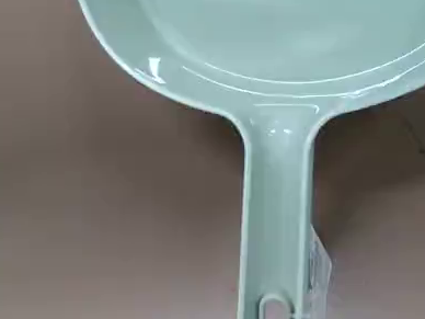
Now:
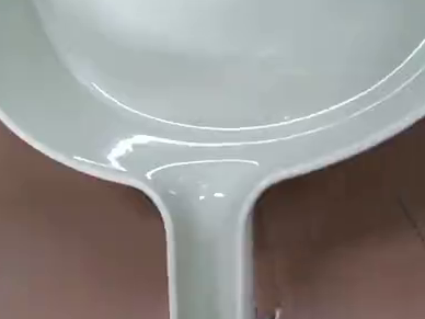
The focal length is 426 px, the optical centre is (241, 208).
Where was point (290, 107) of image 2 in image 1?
[313, 45]
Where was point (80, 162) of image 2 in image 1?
[147, 83]
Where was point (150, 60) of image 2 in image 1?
[194, 10]
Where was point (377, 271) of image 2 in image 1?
[388, 185]
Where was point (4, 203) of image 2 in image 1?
[68, 142]
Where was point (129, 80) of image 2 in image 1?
[177, 28]
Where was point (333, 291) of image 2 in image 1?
[351, 205]
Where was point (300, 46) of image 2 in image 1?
out of view
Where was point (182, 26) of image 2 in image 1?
out of view
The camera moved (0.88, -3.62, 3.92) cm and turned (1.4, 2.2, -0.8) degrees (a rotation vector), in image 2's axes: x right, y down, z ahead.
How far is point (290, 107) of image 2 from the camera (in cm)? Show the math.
Match in image 1: (313, 45)
Lens distortion: small
Corrected for the turn = (313, 45) rotated by (-1.4, -2.2, 0.8) degrees = (298, 59)
Parallax in y = 59 − 107 = -48 px
Pixels from centre = 59 − 208 = -149 px
Depth = (focal length × move down − pixels from centre × move ahead) ÷ parallax = (426 × (-3.62) − (-149) × 3.92) ÷ (-48) = (-1542.12 − (-584.08)) ÷ (-48) = -958.04 ÷ (-48) = 20.0 cm
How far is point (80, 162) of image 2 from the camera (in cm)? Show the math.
Match in image 1: (147, 83)
Lens distortion: small
Corrected for the turn = (147, 83) rotated by (-1.4, -2.2, 0.8) degrees = (132, 92)
Parallax in y = 92 − 162 = -70 px
Pixels from centre = 92 − 208 = -116 px
Depth = (focal length × move down − pixels from centre × move ahead) ÷ parallax = (426 × (-3.62) − (-116) × 3.92) ÷ (-70) = (-1542.12 − (-454.72)) ÷ (-70) = -1087.4 ÷ (-70) = 15.5 cm
